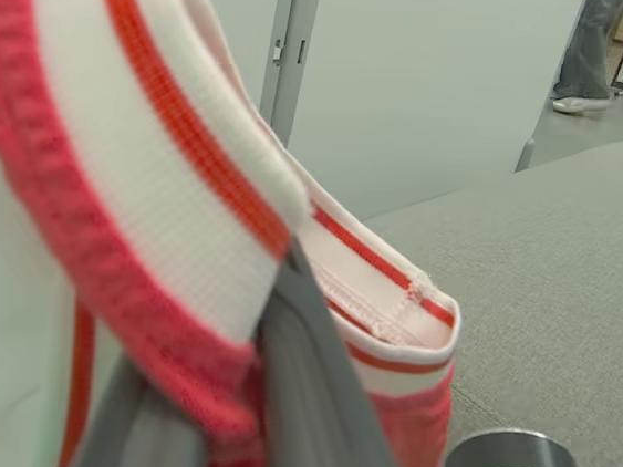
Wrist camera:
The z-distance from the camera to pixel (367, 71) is 90.1 cm.
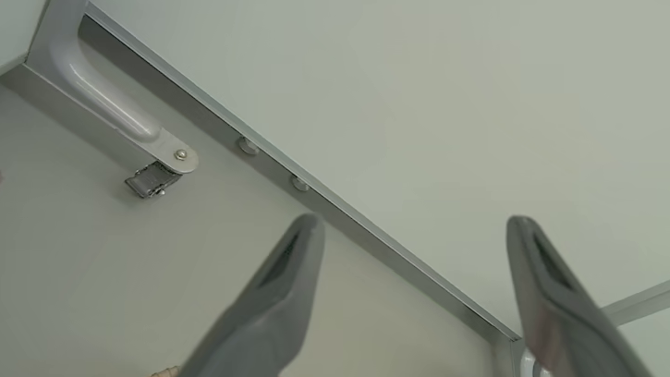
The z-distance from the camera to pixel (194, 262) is 61.2 cm.
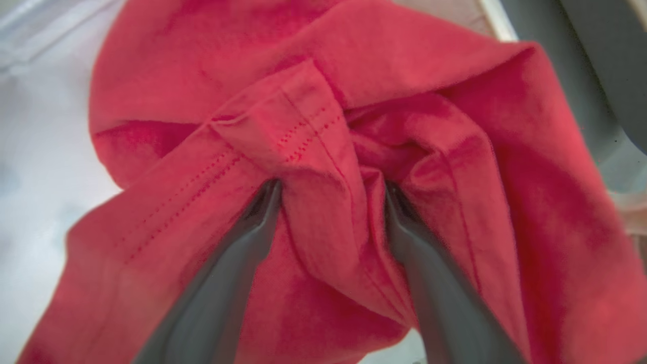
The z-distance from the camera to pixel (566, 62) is 24.4 cm.
